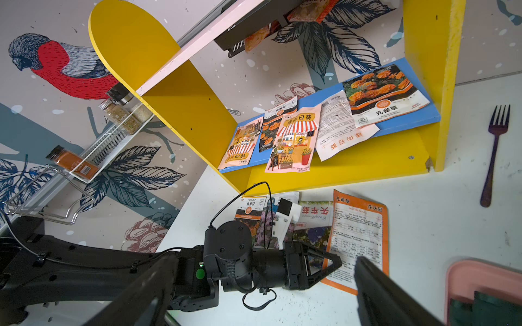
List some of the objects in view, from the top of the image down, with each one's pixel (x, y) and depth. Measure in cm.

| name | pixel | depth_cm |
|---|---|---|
| snack bag | [252, 41] | 44.9 |
| yellow shelf | [133, 45] | 38.8 |
| glass spice jar | [115, 112] | 58.0 |
| white metal rack | [106, 147] | 59.3 |
| glass spice jar | [66, 159] | 50.2 |

